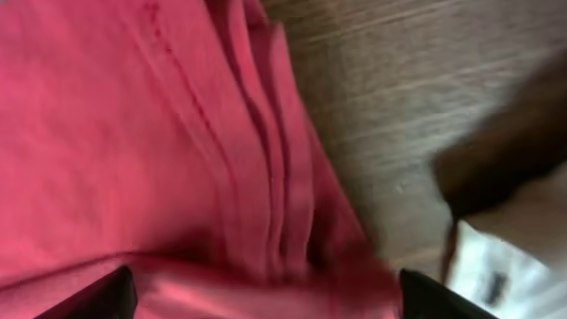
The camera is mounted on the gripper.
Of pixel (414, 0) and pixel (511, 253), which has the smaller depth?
pixel (414, 0)
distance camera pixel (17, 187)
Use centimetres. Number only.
8.2
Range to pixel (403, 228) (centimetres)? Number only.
9.9
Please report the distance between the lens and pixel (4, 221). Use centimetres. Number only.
8.6
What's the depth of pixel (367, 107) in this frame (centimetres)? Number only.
8.1
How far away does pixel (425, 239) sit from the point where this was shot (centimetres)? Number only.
10.2
